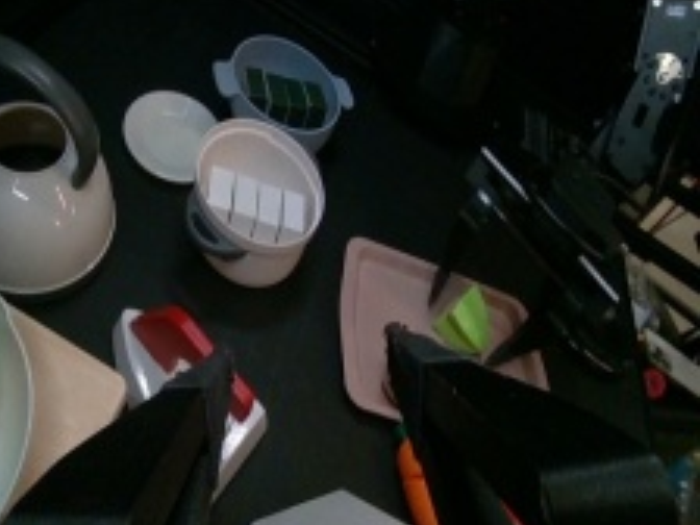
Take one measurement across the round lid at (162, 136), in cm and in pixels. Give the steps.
Actual size ~ 7.9 cm
Opposite edges: (150, 169), (180, 93)
Size in pixels = sqrt((180 - 150)**2 + (169 - 93)**2) = 82 px
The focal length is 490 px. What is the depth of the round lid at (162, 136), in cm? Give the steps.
Depth = focal length * actual size / size in pixels = 490 * 7.9 / 82 = 47.2 cm
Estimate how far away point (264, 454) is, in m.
0.35
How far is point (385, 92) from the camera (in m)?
0.62
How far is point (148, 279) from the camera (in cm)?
39.0
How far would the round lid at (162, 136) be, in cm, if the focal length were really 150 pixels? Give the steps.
Depth = focal length * actual size / size in pixels = 150 * 7.9 / 82 = 14.5 cm
